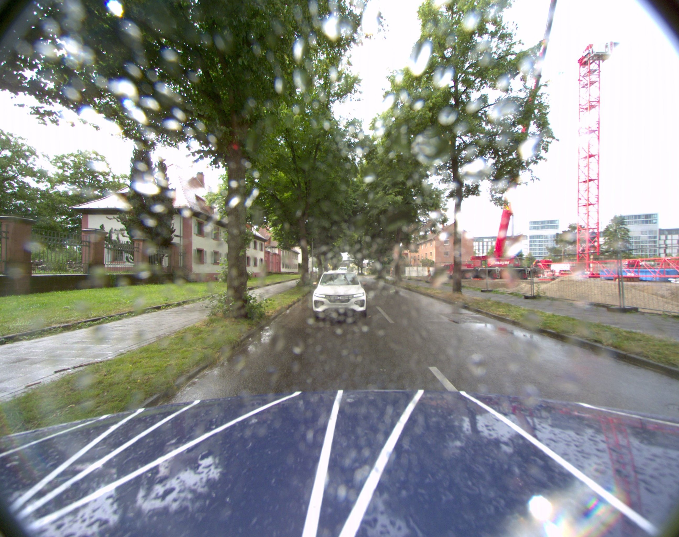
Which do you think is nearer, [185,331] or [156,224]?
[185,331]

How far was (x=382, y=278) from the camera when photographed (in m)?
35.4

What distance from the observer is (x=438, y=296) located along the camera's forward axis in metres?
13.0

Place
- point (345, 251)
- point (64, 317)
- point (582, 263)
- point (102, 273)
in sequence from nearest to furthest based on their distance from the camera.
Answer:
point (64, 317), point (102, 273), point (582, 263), point (345, 251)

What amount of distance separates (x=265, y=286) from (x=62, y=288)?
1087 cm

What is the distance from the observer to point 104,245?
15.2 meters

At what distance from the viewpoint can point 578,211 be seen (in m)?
45.9

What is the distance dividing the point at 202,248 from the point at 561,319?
2865cm

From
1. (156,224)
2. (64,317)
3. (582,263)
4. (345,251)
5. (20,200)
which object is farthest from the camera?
(345,251)

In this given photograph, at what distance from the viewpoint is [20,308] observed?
7.63 m

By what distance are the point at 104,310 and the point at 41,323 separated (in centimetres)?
175

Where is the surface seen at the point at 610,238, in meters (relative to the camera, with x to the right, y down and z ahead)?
(83.54, -10.15, 73.89)

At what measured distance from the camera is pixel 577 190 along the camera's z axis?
4588 cm

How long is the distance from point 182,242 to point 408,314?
23.6 m

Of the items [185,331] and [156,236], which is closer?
[185,331]

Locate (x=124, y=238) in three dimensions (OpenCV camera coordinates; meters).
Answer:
(-21.30, -3.22, 23.46)

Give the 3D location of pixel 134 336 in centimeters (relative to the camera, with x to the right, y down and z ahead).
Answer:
(-479, 152, 553)

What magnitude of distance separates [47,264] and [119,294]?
8.06 m

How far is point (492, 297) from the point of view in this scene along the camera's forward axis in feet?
41.4

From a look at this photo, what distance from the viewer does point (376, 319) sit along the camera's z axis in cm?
773

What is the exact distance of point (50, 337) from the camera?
5087 millimetres

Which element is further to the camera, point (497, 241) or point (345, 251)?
point (345, 251)

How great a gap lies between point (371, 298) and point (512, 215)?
128 ft
